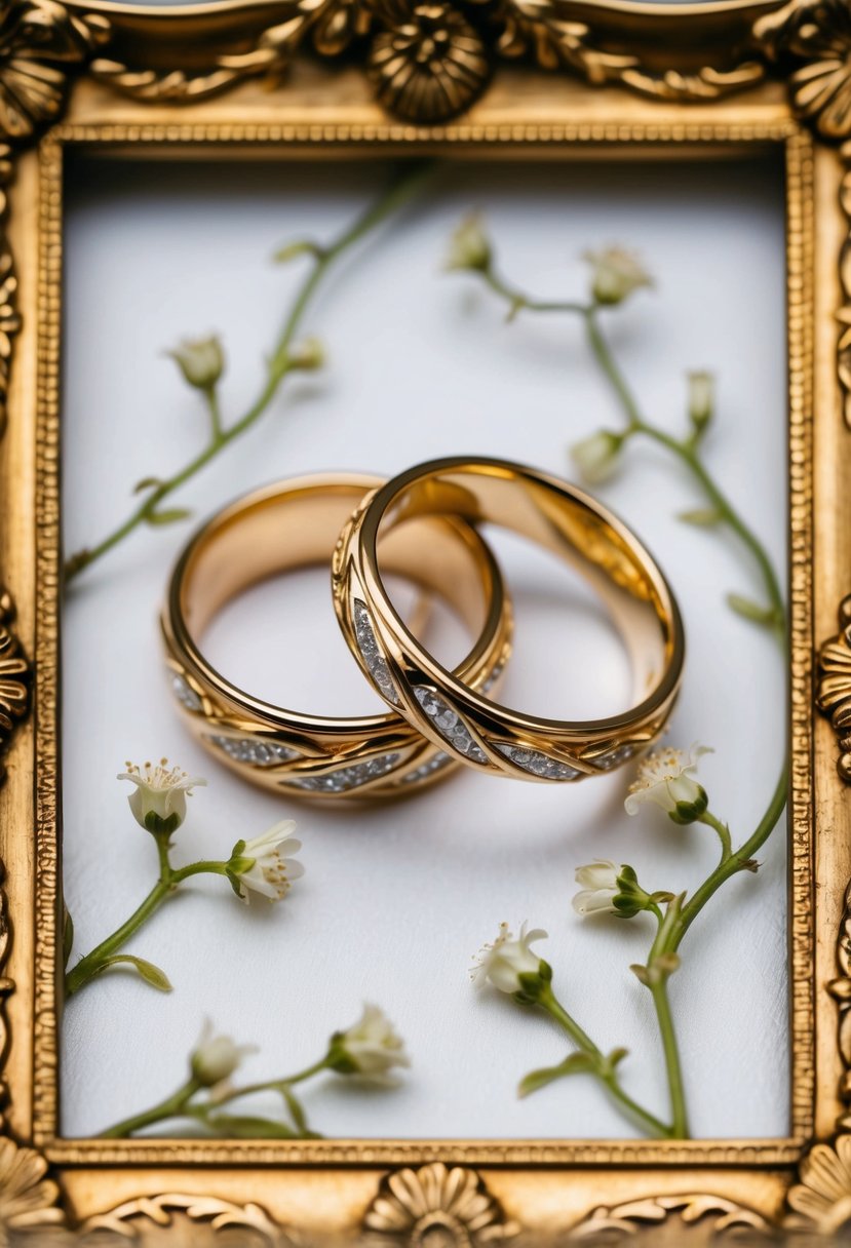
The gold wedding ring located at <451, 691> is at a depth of 11.9 centimetres.
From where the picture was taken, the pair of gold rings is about 11.9 centimetres away.
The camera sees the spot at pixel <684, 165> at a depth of 14.1 centimetres.
